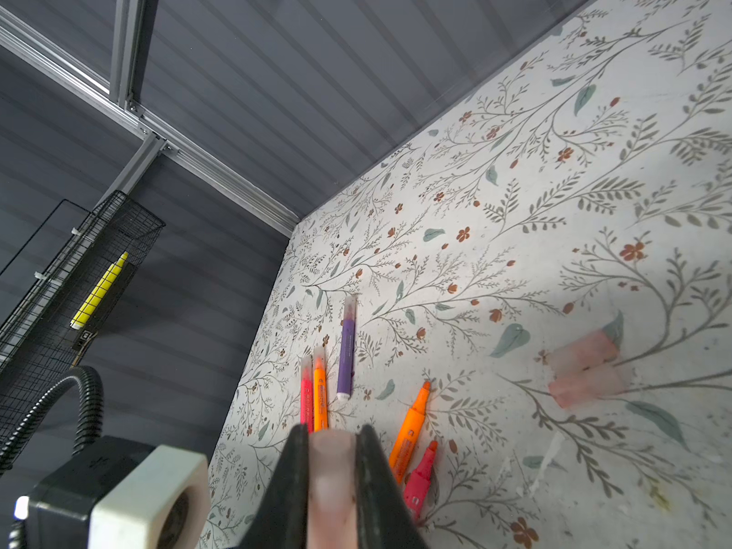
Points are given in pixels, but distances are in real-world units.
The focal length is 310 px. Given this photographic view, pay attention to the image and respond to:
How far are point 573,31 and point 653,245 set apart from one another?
27.4 centimetres

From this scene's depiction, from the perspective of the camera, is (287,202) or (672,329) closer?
(672,329)

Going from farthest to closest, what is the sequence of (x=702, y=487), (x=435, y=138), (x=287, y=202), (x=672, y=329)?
(x=287, y=202), (x=435, y=138), (x=672, y=329), (x=702, y=487)

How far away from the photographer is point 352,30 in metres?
0.451

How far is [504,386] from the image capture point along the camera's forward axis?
24.1 cm

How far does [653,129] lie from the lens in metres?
0.249

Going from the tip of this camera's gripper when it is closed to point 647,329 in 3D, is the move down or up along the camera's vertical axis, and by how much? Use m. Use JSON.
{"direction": "up", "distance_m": 0.019}

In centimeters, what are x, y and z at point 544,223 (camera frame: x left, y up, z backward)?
(-15.1, 4.1, -27.8)

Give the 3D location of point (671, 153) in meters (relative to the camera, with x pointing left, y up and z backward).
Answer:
(-0.209, 0.078, -0.233)

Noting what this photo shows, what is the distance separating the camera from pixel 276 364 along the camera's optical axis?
1.745ft

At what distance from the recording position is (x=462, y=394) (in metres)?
0.261

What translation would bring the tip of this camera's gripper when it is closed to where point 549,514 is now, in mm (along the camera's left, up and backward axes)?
(-114, -81, -96)

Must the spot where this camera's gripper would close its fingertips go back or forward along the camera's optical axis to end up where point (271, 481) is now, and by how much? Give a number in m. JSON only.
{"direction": "back", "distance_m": 0.033}

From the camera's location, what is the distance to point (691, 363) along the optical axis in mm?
180

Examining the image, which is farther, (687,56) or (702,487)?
(687,56)

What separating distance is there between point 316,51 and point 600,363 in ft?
1.719

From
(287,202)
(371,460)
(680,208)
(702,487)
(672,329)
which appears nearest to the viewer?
(371,460)

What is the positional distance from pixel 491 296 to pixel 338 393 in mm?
192

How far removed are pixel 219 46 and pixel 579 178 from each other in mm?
563

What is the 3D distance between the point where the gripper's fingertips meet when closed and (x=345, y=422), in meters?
0.269

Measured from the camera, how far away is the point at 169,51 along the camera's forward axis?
1.697 feet

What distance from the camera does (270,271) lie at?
782 mm

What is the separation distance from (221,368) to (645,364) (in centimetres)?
67.3

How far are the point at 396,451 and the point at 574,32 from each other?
1.461 ft

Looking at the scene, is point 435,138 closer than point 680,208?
No

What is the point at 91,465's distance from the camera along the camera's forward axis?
0.095m

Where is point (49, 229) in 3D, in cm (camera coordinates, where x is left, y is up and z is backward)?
(57.3, 7.5, -49.9)
